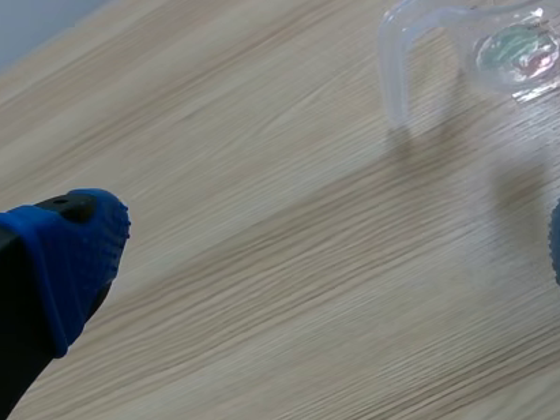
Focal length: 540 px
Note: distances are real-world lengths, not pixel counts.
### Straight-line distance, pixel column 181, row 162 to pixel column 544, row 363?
About 11.7 inches.

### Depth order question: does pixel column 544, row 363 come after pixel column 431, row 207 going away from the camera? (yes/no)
No.

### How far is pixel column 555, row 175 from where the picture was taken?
About 11.9 inches.

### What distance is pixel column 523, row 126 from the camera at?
About 12.8 inches.

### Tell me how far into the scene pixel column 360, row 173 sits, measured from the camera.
About 14.2 inches.

